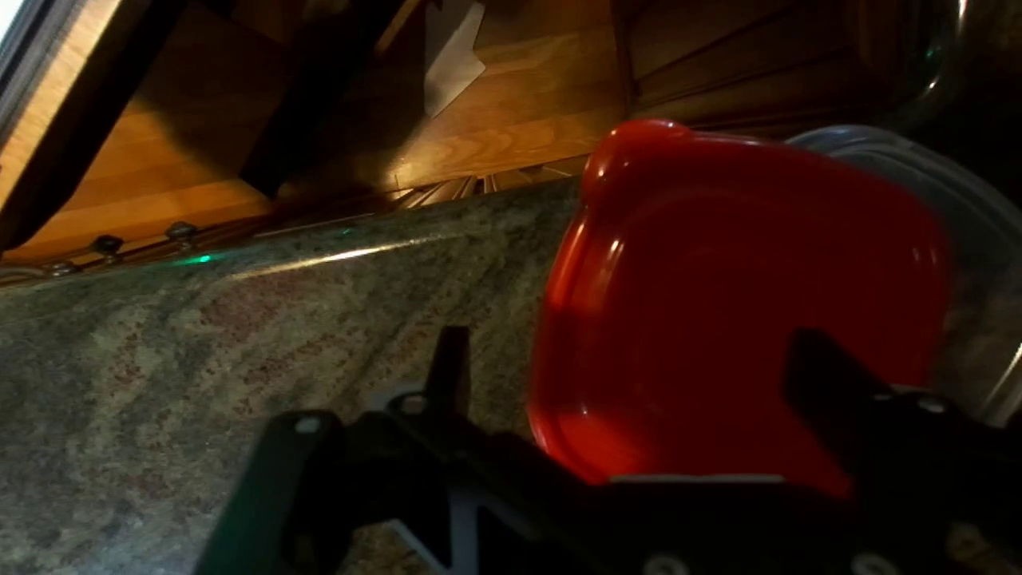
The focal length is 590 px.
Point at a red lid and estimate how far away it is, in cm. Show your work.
Position in the image: (739, 242)
Opposite edges: (548, 285), (930, 362)
Size in pixels = √((930 − 548)² + (362 − 285)²) = 390 px
Actual size ≈ 15.7 cm
Depth = focal length × actual size ÷ size in pixels = 590 × 15.7 ÷ 390 = 23.8 cm
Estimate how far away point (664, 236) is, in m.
0.23
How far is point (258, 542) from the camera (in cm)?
8.1
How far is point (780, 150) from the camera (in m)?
0.22
